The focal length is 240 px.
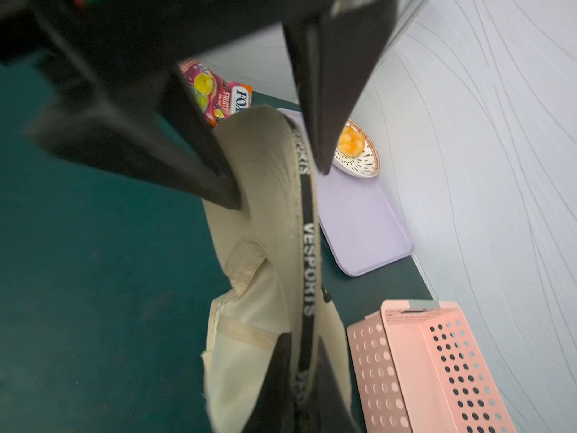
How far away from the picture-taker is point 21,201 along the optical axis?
0.248 m

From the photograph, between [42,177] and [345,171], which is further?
[345,171]

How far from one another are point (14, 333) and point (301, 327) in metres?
0.271

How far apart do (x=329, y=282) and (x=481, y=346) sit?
361mm

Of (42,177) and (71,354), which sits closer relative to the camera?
(71,354)

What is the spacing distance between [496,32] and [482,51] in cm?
3.4

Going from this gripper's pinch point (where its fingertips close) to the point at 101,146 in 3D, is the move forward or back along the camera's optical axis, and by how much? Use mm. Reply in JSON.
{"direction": "back", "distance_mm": 26}

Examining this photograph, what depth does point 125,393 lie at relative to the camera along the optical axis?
22.2 centimetres

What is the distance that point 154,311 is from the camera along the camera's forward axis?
263 mm

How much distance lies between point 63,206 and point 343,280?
1.318 ft

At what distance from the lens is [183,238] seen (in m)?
0.319

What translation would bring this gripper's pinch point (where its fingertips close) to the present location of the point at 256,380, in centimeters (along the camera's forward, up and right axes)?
(4.1, -3.6, -2.0)

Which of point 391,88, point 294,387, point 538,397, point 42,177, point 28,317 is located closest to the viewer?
point 294,387

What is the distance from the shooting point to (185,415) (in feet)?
0.774

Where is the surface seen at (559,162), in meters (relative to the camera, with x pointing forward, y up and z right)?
(0.405, 0.086, 0.467)

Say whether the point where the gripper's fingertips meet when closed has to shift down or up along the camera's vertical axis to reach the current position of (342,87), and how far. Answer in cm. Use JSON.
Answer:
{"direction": "up", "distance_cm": 8.3}

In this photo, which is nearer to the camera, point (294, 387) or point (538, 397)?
point (294, 387)

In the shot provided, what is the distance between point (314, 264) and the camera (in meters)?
0.071

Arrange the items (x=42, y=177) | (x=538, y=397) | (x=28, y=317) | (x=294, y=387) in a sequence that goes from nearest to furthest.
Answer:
(x=294, y=387), (x=28, y=317), (x=42, y=177), (x=538, y=397)

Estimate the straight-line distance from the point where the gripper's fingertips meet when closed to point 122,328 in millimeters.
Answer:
227

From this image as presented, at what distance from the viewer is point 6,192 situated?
0.245m

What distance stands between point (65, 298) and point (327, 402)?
0.906 ft

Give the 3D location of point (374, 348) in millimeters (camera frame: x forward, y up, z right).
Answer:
(343, -173, 122)

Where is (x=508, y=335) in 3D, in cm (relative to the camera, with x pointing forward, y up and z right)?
(46.0, -21.4, 42.3)

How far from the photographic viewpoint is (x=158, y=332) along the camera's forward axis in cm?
25.6

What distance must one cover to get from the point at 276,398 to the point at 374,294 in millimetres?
445

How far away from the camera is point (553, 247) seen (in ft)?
1.351
